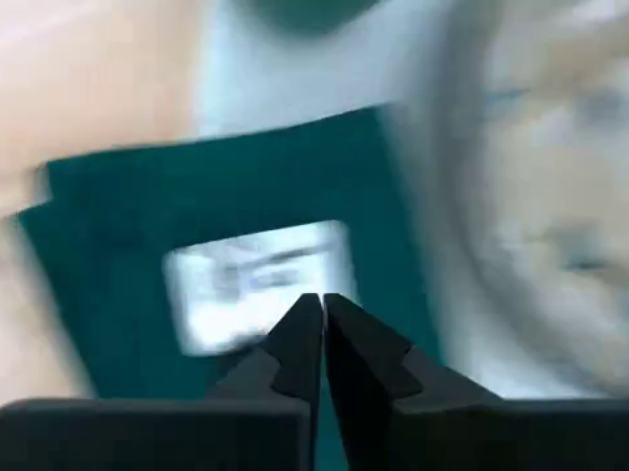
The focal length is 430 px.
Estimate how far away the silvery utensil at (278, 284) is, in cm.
14.0
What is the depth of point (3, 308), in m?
0.124
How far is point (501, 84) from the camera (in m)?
0.156
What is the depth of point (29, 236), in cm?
12.6
